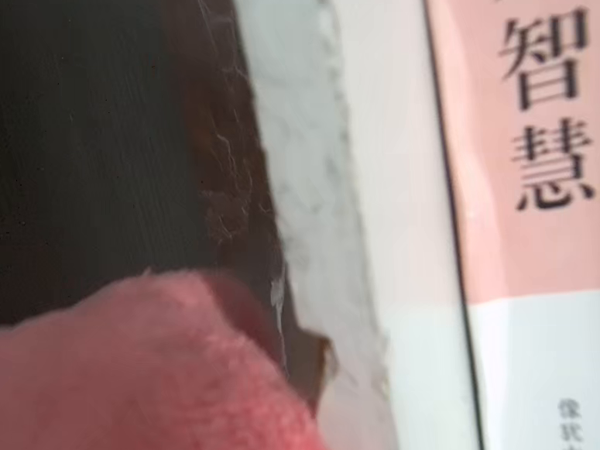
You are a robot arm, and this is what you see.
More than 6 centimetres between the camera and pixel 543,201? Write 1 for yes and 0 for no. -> 1
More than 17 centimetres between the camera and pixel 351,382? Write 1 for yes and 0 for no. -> 0
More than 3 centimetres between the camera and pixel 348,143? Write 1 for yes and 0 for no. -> 1
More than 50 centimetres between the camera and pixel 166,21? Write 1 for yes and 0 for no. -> 0
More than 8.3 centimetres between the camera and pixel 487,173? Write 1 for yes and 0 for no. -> 1
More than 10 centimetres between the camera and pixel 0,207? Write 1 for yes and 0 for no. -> 1
